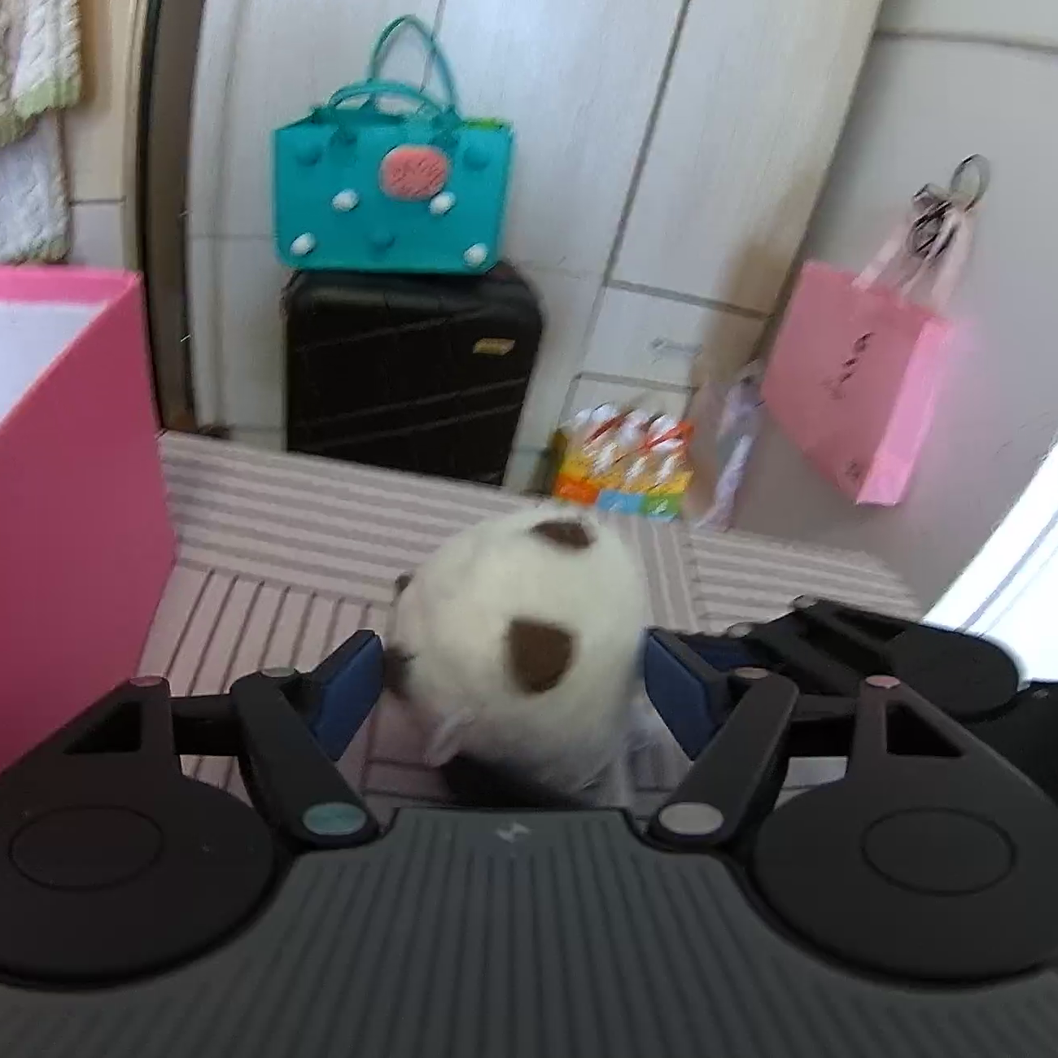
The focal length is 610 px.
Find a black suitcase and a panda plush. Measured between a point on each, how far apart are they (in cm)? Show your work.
Black suitcase: pixel (408, 373), depth ≈ 75.7 cm
Panda plush: pixel (512, 655), depth ≈ 13.5 cm
Gap across the image ≈ 23.8 cm
Depth gap = 75.7 - 13.5 = 62.2 cm
Distance = √(gap across the image² + depth gap²) = √(23.8² + 62.2²) = 66.6 cm
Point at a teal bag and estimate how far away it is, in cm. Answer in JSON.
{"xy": [376, 189], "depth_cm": 63.3}
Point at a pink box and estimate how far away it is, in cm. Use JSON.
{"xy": [19, 608], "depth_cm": 9.4}
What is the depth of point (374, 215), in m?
0.656
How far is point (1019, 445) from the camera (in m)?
0.479
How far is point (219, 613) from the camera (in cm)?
18.7
